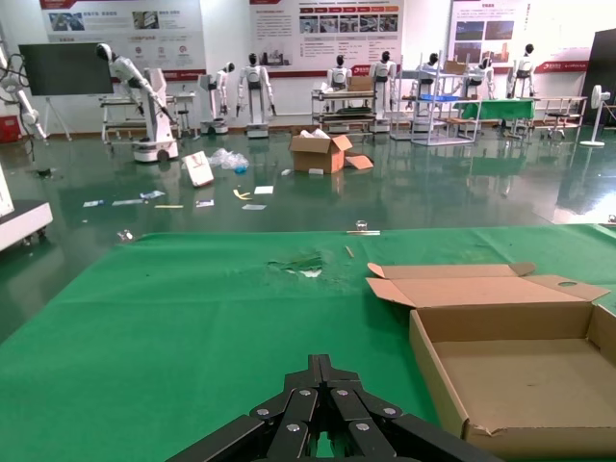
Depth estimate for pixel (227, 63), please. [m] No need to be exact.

5.45 meters

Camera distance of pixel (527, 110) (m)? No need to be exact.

4.81 meters

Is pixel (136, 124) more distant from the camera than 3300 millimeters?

Yes

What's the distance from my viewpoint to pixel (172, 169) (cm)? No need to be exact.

429 centimeters

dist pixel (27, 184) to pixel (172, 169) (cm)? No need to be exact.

144 centimeters

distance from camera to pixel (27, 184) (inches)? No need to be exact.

151 inches

